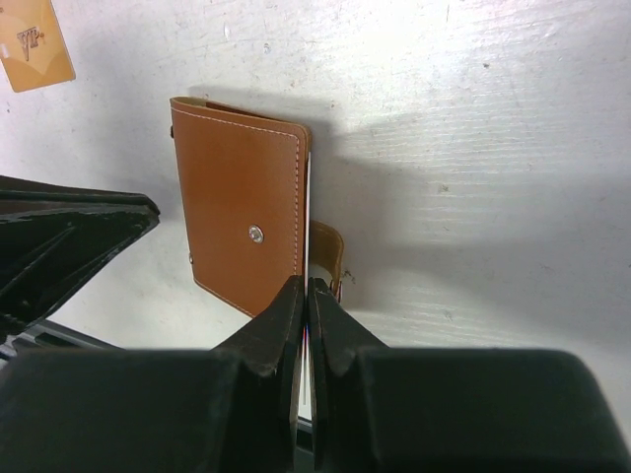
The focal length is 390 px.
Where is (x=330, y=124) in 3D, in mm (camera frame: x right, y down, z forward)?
(7, -43, 152)

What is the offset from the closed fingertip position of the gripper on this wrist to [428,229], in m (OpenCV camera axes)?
(0.047, -0.021, -0.002)

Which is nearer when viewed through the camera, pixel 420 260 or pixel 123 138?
pixel 420 260

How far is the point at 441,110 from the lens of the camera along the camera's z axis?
12.8cm

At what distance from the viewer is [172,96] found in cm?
19.3

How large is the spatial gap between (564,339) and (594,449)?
0.422ft

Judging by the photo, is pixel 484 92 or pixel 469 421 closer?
pixel 469 421

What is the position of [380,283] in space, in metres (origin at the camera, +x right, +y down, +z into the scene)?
(0.029, 0.021, 0.169)

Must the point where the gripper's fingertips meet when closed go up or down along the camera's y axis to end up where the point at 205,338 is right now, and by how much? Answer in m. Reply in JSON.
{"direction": "down", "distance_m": 0.052}

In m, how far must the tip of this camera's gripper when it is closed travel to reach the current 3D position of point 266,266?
0.036

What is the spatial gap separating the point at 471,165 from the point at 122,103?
188mm

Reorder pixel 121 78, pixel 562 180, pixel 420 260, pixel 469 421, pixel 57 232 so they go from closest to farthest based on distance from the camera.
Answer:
pixel 469 421 → pixel 562 180 → pixel 420 260 → pixel 57 232 → pixel 121 78

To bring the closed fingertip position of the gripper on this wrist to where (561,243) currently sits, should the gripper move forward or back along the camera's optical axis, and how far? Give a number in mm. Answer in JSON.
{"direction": "back", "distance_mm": 25}

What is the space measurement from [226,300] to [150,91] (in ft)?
0.383

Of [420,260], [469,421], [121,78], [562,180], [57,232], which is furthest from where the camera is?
[121,78]

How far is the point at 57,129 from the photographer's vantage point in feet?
0.864

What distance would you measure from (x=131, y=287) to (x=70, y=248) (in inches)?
4.58

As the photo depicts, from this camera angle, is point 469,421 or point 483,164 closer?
point 469,421

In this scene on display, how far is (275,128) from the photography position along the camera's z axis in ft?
0.490

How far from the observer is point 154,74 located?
19.3cm

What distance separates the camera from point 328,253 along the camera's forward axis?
17.4 cm

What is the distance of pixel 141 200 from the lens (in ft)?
0.637

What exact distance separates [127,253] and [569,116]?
0.889 ft

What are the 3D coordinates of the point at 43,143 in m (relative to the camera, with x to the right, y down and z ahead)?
(-0.197, -0.067, 0.281)

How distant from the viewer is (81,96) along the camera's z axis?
0.234 meters

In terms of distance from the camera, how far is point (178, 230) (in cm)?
23.3

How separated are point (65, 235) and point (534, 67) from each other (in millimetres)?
198
